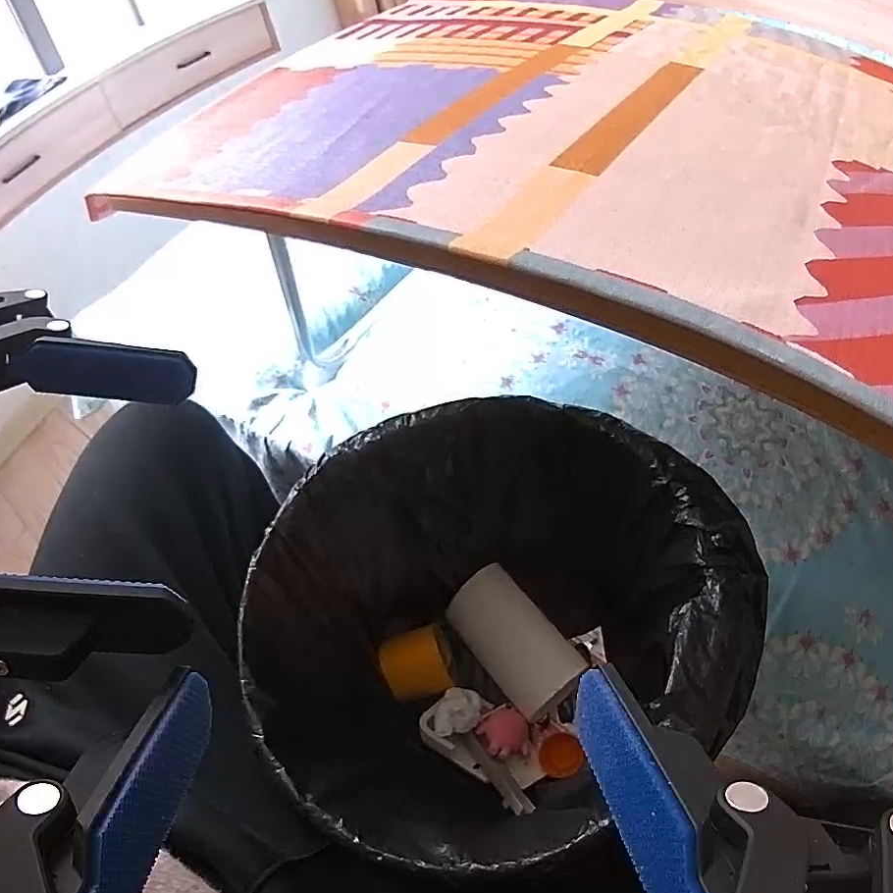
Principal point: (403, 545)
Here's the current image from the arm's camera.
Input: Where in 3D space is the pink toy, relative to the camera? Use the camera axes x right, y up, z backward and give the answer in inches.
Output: [2.6, -5.1, -14.5]
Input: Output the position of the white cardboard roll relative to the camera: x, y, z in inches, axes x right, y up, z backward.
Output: [2.5, -2.5, -15.3]
